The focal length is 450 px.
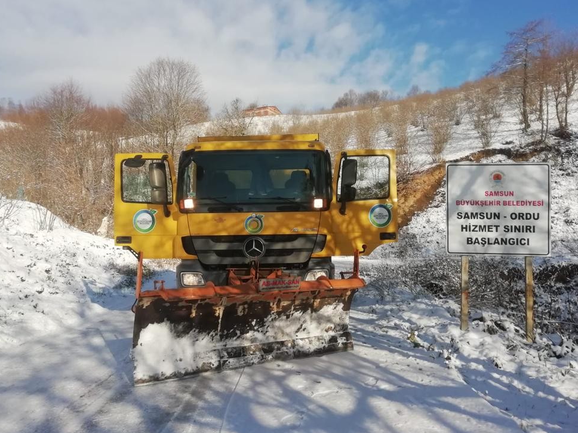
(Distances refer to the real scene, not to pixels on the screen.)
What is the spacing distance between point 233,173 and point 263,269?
4.37 feet

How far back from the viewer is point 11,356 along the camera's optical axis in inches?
225

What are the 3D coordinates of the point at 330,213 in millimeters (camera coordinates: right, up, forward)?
(542, 35, 5878)

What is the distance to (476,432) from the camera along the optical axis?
129 inches

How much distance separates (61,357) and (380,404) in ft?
13.4

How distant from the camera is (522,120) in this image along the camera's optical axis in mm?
32105

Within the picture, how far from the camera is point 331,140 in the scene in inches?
1593

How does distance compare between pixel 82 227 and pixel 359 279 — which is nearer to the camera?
pixel 359 279

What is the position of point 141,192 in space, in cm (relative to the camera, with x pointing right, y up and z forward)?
(-257, 41, 779)

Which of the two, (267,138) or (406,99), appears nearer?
(267,138)

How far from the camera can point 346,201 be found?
5920 mm

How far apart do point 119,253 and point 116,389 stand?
11931 millimetres

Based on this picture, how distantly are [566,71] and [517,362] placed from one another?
30.0m

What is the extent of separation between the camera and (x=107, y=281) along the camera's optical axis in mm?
11415

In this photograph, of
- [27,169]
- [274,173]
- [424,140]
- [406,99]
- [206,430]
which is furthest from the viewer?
[406,99]

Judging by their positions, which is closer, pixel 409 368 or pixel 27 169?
pixel 409 368

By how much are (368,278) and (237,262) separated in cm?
664

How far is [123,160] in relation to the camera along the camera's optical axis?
5887mm

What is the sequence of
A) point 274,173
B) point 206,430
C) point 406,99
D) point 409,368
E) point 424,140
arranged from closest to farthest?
point 206,430 → point 409,368 → point 274,173 → point 424,140 → point 406,99

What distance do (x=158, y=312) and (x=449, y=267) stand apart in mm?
7882

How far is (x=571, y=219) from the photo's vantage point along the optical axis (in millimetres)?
19602

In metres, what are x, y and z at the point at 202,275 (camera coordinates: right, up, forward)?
(-1.07, -0.72, 5.52)

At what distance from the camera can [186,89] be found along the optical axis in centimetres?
3204
